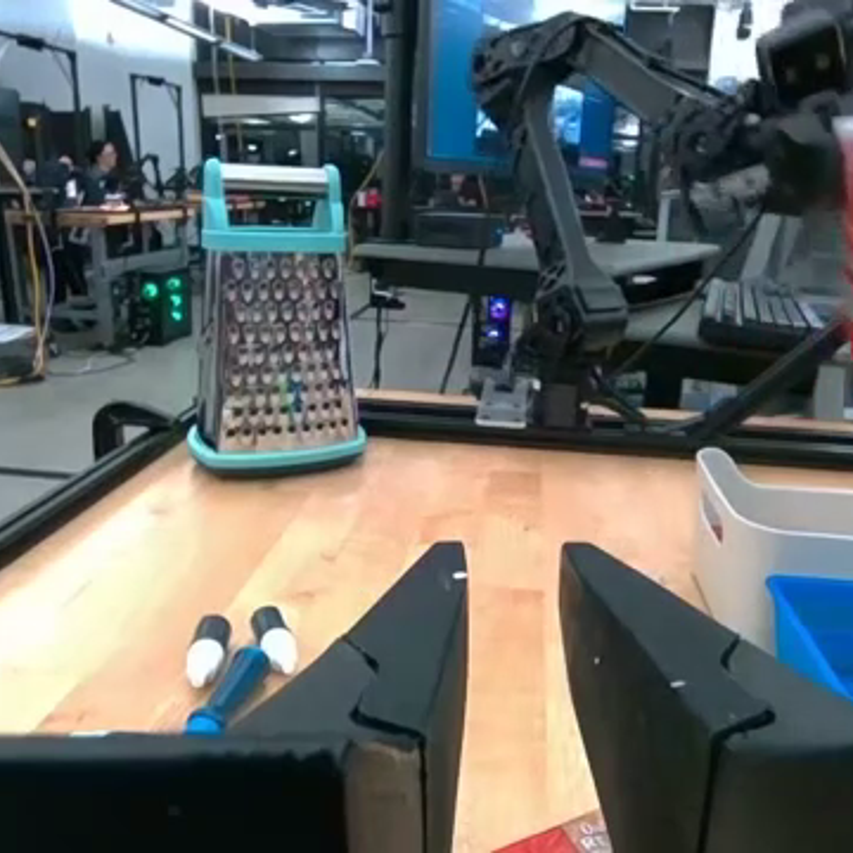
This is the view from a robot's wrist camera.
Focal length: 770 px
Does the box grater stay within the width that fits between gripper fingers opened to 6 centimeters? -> No.
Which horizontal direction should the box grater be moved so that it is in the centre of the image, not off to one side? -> Right.
